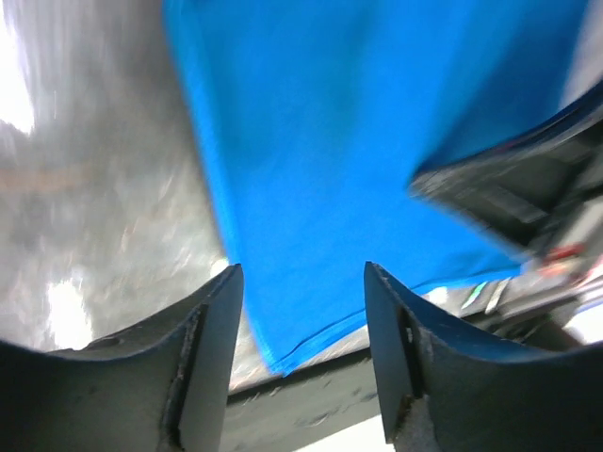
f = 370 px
From the viewpoint of this photo, pixel (287, 263) is two hundred forty-three millimetres away.
From the viewpoint of this photo, pixel (116, 60) is one hundred forty-six millimetres away.
Comparing how far pixel (138, 15) and pixel (323, 14) are from the camera, the farther is pixel (323, 14).
Pixel (200, 54) is at a depth of one hundred fifty-three millimetres.
